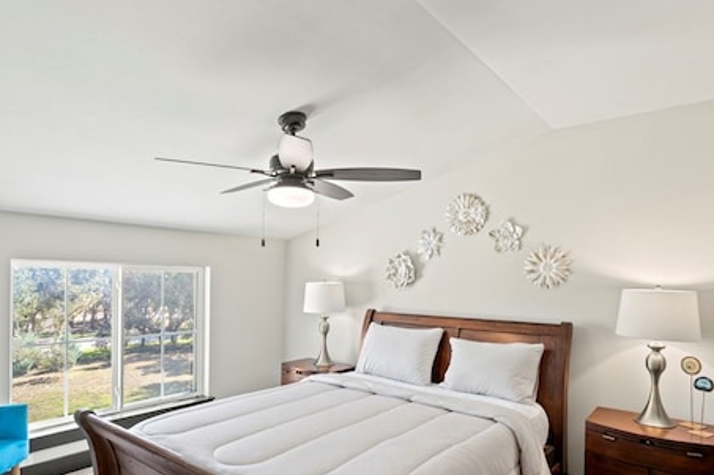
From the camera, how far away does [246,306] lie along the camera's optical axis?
4.89m

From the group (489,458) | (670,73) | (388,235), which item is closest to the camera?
(489,458)

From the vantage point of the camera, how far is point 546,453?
119 inches

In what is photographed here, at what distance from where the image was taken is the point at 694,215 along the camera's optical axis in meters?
3.06

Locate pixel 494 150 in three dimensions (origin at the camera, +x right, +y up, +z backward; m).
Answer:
(1.08, 0.68, -3.83)

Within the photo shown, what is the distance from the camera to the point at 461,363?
3.42 meters

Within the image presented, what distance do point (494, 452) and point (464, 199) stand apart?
2.16m

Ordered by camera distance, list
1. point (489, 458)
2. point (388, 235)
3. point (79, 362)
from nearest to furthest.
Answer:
point (489, 458) → point (79, 362) → point (388, 235)

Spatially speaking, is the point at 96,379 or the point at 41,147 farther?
the point at 96,379

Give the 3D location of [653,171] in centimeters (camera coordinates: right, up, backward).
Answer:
(194, 42, -321)

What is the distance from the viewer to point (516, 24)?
7.31 feet

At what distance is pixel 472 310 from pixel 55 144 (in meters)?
3.17

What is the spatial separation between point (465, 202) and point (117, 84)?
2745 mm

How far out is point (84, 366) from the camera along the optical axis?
3.66 meters

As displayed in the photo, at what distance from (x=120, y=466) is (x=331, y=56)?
7.62ft

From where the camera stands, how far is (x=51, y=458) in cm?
317

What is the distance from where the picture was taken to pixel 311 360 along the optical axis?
4.65 meters

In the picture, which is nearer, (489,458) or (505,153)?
(489,458)

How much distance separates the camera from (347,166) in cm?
343

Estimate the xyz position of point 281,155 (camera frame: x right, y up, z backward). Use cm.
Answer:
(-40, 42, -243)

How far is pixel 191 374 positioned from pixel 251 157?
2571 mm

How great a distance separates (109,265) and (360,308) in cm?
235

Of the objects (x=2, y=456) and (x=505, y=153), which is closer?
(x=2, y=456)
